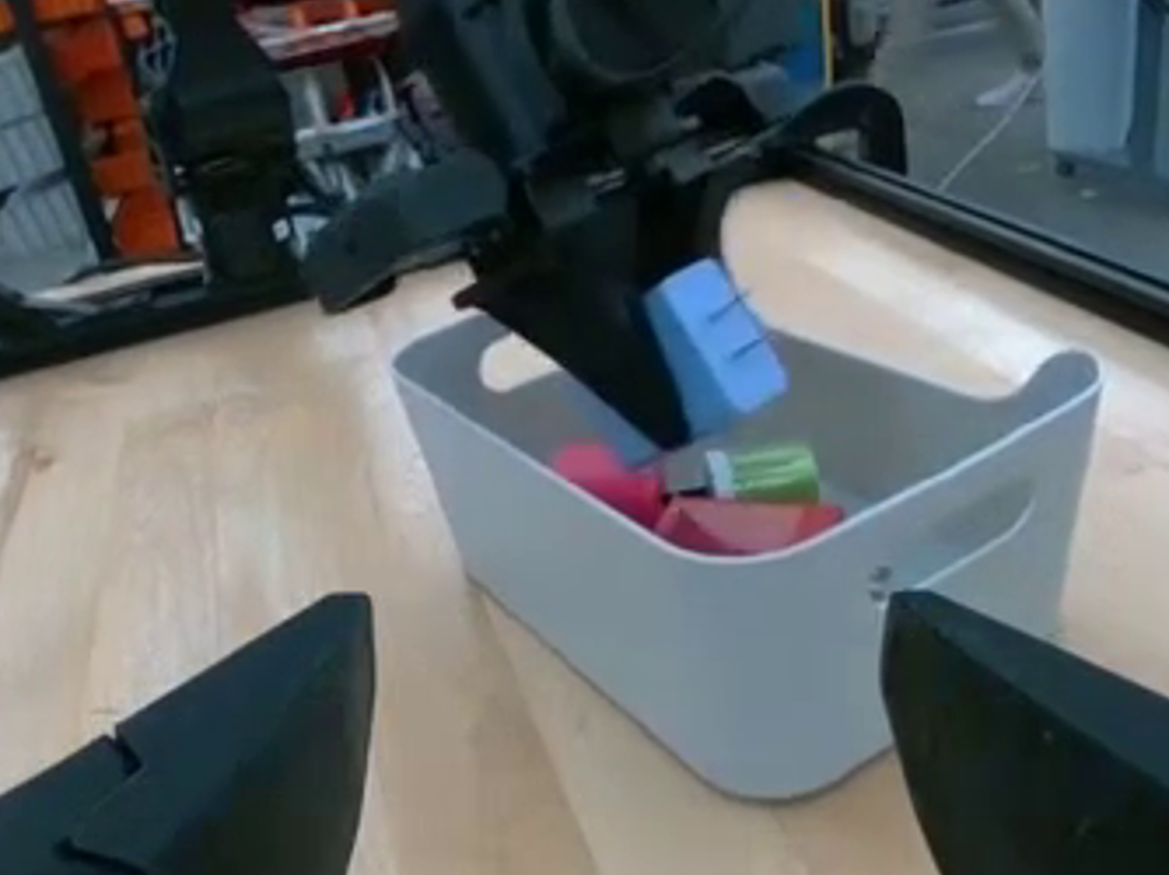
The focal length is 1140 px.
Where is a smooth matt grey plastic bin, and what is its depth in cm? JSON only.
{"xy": [726, 645], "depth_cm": 25.9}
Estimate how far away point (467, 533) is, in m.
0.390
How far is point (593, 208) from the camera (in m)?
0.306
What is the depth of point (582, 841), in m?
0.291
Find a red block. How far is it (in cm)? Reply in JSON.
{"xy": [715, 526], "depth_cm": 35.6}
